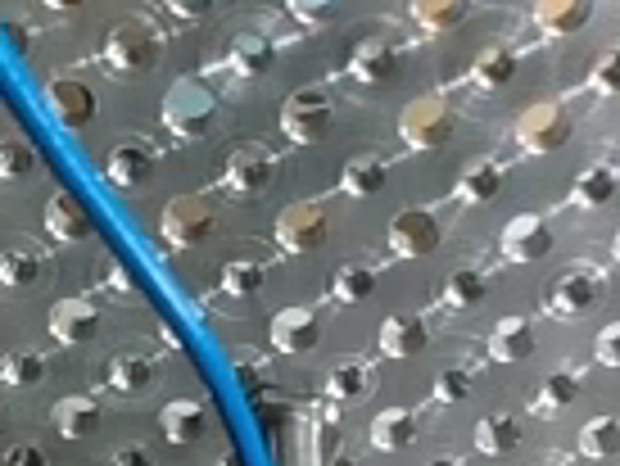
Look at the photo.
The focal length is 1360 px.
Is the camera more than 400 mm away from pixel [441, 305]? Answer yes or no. No
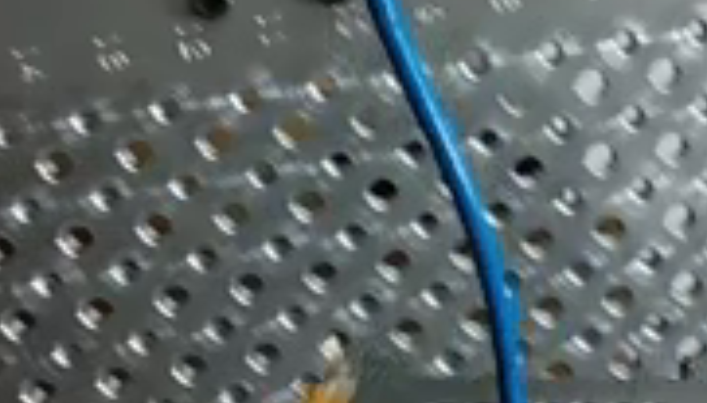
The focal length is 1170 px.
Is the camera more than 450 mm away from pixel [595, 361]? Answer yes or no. No
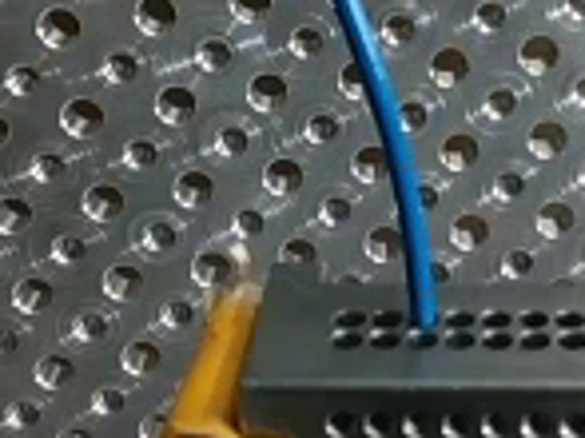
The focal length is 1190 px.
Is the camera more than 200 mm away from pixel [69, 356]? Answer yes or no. Yes
